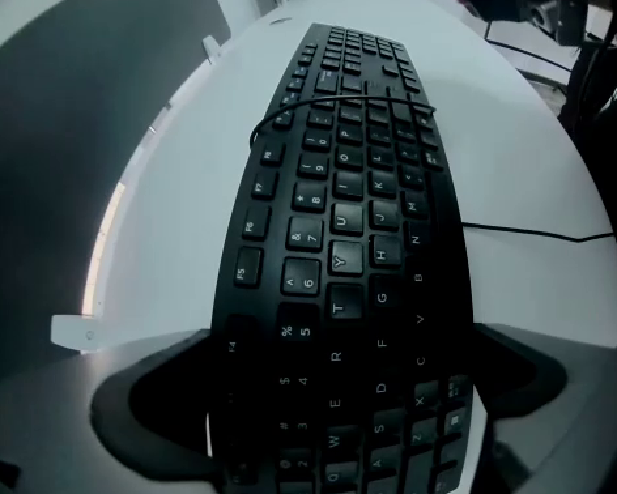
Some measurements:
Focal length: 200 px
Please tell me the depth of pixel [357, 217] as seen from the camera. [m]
0.109 m
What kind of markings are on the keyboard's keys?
The keys are marked with pale letters, numbers and symbols.
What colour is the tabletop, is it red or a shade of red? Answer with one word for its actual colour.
White
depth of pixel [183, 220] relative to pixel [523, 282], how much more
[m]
0.093 m
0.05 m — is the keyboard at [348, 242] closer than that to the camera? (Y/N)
N
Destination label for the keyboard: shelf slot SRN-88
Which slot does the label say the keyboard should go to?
Shelf slot SRN-88
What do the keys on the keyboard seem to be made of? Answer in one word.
Plastic
